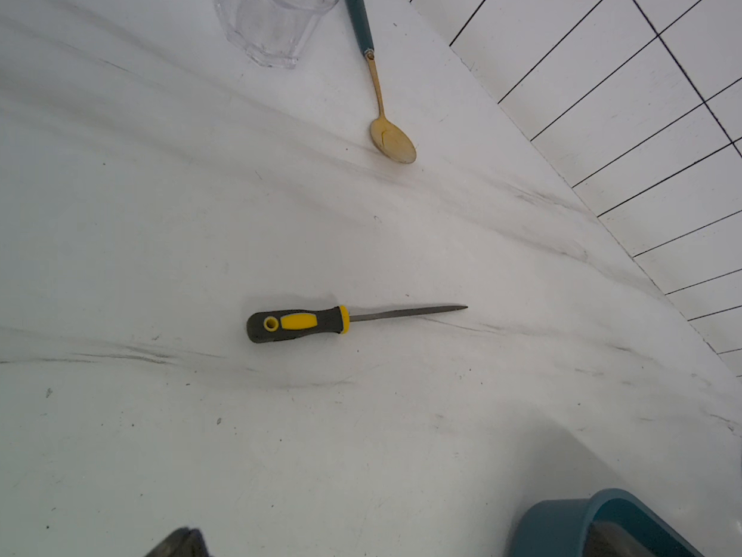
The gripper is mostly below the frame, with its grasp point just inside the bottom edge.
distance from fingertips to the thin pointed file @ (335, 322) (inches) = 6.3
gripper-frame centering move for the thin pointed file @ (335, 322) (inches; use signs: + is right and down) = -1.1, 1.1
